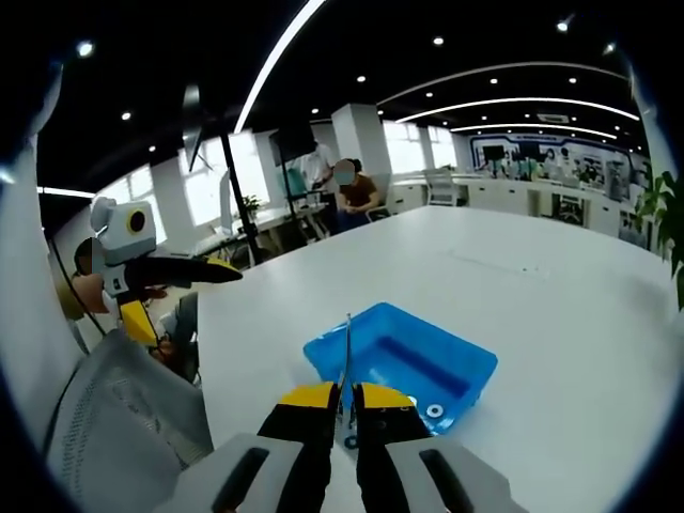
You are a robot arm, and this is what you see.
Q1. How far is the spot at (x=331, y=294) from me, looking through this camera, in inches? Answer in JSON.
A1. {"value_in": 17.7}

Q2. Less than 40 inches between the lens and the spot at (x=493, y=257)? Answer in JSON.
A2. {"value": true}

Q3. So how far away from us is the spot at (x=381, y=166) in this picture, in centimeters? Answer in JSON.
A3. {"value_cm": 397.3}

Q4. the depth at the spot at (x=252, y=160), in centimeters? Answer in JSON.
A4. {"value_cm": 377.9}

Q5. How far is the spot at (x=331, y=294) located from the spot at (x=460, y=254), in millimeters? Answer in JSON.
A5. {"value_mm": 323}

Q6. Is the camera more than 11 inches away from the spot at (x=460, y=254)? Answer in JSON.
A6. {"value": true}

